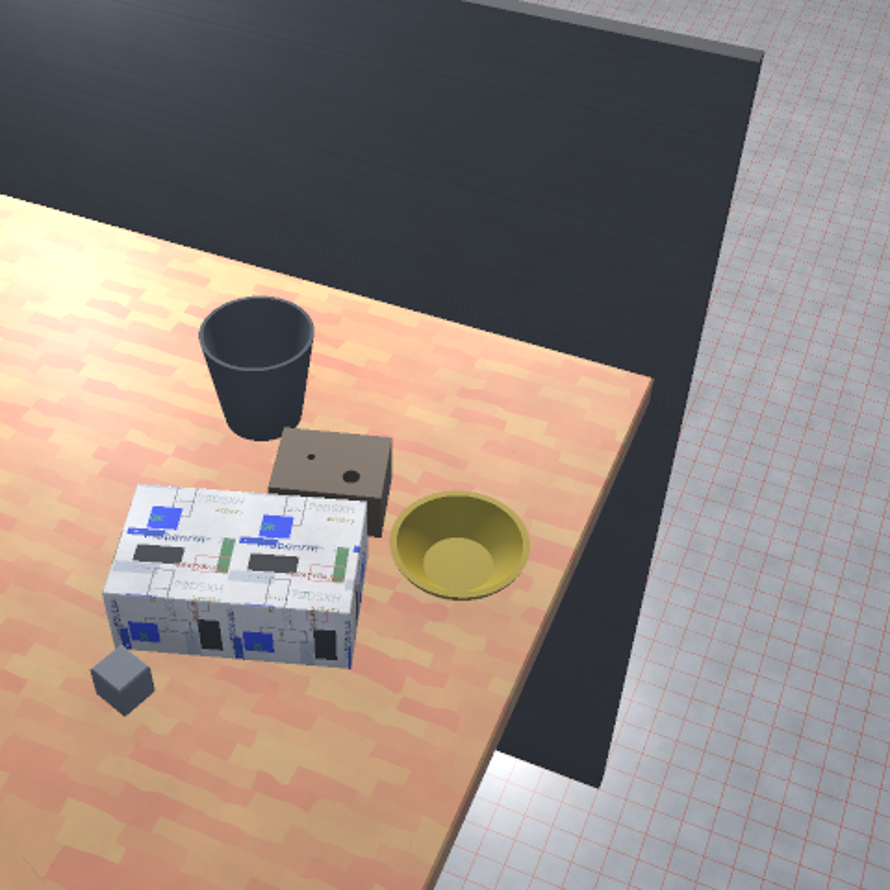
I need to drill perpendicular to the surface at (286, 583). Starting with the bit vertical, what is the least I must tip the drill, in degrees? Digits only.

0

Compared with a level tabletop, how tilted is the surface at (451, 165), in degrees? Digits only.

90

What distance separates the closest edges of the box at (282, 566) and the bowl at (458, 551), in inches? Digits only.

0.7

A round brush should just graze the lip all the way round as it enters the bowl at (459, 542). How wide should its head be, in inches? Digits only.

3.5

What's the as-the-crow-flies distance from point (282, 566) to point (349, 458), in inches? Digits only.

5.0

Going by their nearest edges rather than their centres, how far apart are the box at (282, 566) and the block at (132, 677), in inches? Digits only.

0.6

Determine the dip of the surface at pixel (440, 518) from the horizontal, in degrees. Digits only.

49

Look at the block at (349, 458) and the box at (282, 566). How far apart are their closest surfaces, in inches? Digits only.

0.8

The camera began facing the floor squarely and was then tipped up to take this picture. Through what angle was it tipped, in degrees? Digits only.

45

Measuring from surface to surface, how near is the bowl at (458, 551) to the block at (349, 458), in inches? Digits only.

0.5

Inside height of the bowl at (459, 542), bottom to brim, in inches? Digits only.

1.0

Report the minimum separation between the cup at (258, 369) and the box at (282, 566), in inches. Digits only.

4.0

